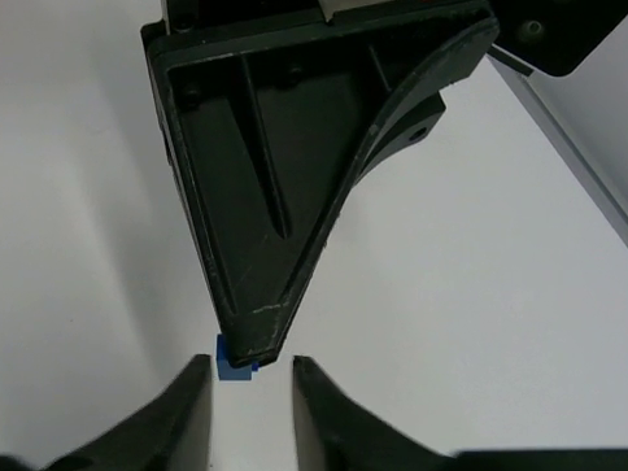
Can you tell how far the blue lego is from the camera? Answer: 14.2cm
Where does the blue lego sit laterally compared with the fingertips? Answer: 0.7cm to the left
